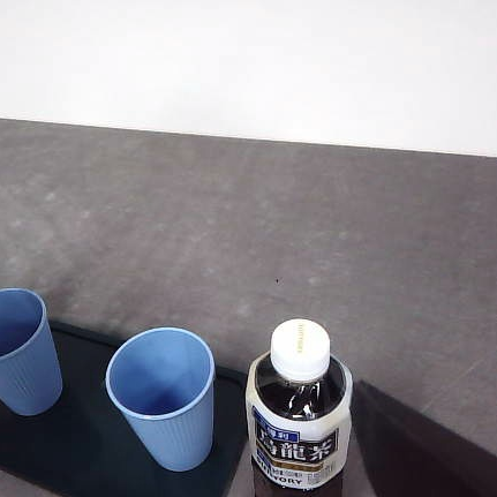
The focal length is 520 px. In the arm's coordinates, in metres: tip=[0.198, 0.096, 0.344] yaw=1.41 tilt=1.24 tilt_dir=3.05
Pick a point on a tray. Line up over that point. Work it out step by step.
Tray: at (77, 450)
Going straight down, the gripper lands: below the image
Error right in the image: about -0.146 m
Error up in the image: about 0.180 m
Image right, in the arm's axes = (cos(yaw), sin(yaw)) = (cos(1.41), sin(1.41)) = (0.160, 0.987)
Image up, in the arm's axes = (-sin(yaw), cos(yaw)) = (-0.987, 0.160)
Move = error right * image right + error up * image up = -0.146 * (0.160, 0.987) + 0.180 * (-0.987, 0.160) = (-0.201, -0.115) m
New position = tip + move = (0.198, 0.096) + (-0.201, -0.115) = (-0.003, -0.019) m
Length of the move = sqrt((-0.201)^2 + (-0.115)^2) = 0.232 m
Already lined up (within 0.02 m)? 0.232 >= 0.02, so no
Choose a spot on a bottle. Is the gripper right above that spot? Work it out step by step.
Bottle: at (298, 389)
Going straight down, the gripper lands: below the image
Error right in the image: about 0.041 m
Error up in the image: about 0.101 m
Image right, in the arm's axes = (cos(yaw), sin(yaw)) = (cos(1.41), sin(1.41)) = (0.160, 0.987)
Image up, in the arm's axes = (-sin(yaw), cos(yaw)) = (-0.987, 0.160)
Move = error right * image right + error up * image up = 0.041 * (0.160, 0.987) + 0.101 * (-0.987, 0.160) = (-0.093, 0.057) m
New position = tip + move = (0.198, 0.096) + (-0.093, 0.057) = (0.105, 0.153) m
Length of the move = sqrt((-0.093)^2 + 0.057^2) = 0.109 m
Lined up (within 0.02 m)? 0.109 >= 0.02, so no
